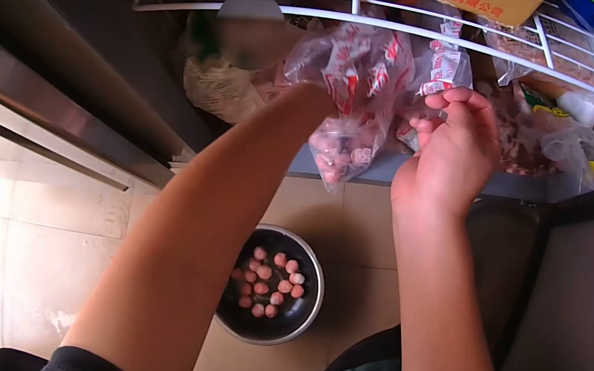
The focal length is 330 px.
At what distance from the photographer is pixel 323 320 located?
26.28 inches

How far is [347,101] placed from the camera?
0.391 meters

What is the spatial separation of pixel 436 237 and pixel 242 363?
0.558 metres

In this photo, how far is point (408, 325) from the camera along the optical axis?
0.770ft

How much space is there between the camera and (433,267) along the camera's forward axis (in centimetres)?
22.0

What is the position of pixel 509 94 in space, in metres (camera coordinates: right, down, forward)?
(0.358, -0.160, 0.457)

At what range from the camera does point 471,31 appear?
505mm

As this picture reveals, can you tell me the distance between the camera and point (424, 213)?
22.5 cm

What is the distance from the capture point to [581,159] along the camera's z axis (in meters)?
0.330

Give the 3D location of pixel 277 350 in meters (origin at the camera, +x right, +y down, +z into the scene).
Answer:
(-0.041, 0.350, 0.635)

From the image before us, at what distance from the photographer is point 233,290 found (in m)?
0.663

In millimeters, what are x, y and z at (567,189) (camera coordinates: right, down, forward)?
(457, -5, 419)

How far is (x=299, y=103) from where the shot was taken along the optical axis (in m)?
0.343

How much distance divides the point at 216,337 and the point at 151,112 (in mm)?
488
